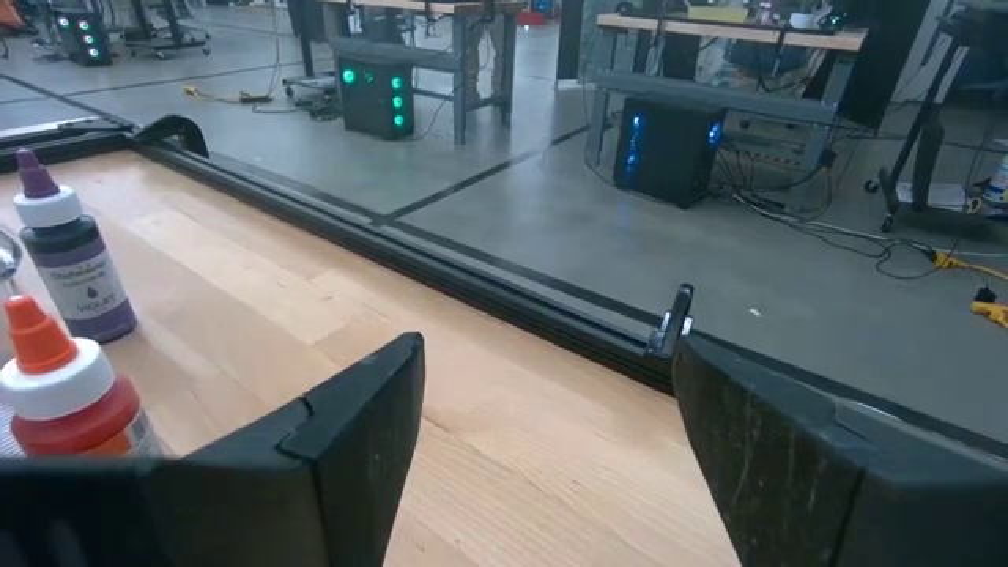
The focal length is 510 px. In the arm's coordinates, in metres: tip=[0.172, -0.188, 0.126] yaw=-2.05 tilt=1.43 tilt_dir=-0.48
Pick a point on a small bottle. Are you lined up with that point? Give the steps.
Small bottle: at (74, 402)
Where the gripper would land if lowered vertically: below the image
Gap right in the image ≈ -0.154 m
Gap up in the image ≈ 0.041 m
Image right, in the arm's axes = (cos(yaw), sin(yaw)) = (cos(-2.05), sin(-2.05)) = (-0.461, -0.887)
Image up, in the arm's axes = (-sin(yaw), cos(yaw)) = (0.887, -0.461)
Move = gap right × image right + gap up × image up = -0.154 × (-0.461, -0.887) + 0.041 × (0.887, -0.461) = (0.107, 0.118) m
New position = tip + move = (0.172, -0.188) + (0.107, 0.118) = (0.279, -0.070) m
Length of the move = √(0.107² + 0.118²) = 0.159 m
Lined up (within 0.02 m)? 0.159 ≥ 0.02, so no
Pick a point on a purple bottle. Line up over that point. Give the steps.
Purple bottle: at (65, 244)
Where the gripper would land if lowered vertically: below the image
Gap right in the image ≈ -0.262 m
Gap up in the image ≈ 0.175 m
Image right, in the arm's axes = (cos(yaw), sin(yaw)) = (cos(-2.05), sin(-2.05)) = (-0.461, -0.887)
Image up, in the arm's axes = (-sin(yaw), cos(yaw)) = (0.887, -0.461)
Move = gap right × image right + gap up × image up = -0.262 × (-0.461, -0.887) + 0.175 × (0.887, -0.461) = (0.276, 0.152) m
New position = tip + move = (0.172, -0.188) + (0.276, 0.152) = (0.448, -0.036) m
Length of the move = √(0.276² + 0.152²) = 0.315 m
Already lined up (within 0.02 m)? 0.315 ≥ 0.02, so no
